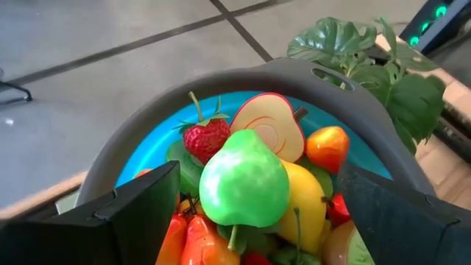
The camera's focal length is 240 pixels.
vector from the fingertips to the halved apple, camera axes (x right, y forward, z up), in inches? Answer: [0.6, 2.4, 0.8]
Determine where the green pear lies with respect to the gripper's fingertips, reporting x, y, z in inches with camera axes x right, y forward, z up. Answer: [-0.3, 0.2, -0.2]
